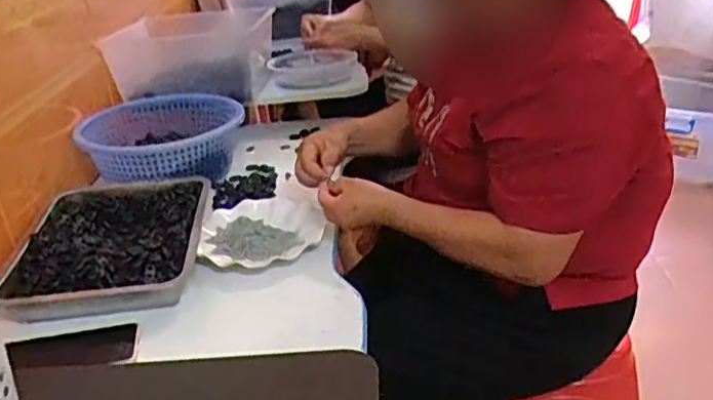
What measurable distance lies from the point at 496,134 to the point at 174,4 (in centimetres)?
156.1

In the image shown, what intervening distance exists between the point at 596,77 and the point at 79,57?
97.9 cm

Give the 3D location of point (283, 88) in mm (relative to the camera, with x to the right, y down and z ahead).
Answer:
(-158, -241, 1477)

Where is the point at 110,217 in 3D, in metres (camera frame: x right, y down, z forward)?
(-0.381, 0.028, 1.056)

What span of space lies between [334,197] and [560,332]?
35.1cm

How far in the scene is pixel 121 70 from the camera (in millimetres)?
1448

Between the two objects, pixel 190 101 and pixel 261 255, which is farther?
pixel 190 101

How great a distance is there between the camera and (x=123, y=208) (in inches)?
41.92

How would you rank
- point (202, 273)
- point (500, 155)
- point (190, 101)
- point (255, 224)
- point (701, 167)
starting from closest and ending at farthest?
1. point (500, 155)
2. point (202, 273)
3. point (255, 224)
4. point (190, 101)
5. point (701, 167)

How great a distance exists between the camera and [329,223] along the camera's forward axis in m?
0.956

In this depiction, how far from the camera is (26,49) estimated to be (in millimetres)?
1298

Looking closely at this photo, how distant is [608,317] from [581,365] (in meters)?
0.099

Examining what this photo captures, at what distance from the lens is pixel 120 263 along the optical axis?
0.867 metres

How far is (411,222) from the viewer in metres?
0.845

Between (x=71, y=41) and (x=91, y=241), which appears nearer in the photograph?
(x=91, y=241)

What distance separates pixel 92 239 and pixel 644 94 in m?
0.756

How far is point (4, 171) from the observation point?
1.012m

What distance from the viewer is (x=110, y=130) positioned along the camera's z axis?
1279 millimetres

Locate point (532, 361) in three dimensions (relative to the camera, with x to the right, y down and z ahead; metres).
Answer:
(0.243, 0.222, 0.932)

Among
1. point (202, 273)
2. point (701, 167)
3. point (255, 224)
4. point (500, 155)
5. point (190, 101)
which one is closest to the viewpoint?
point (500, 155)

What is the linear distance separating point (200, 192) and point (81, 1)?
50.8 cm

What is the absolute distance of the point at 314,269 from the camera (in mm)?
891

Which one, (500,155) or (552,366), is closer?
(500,155)
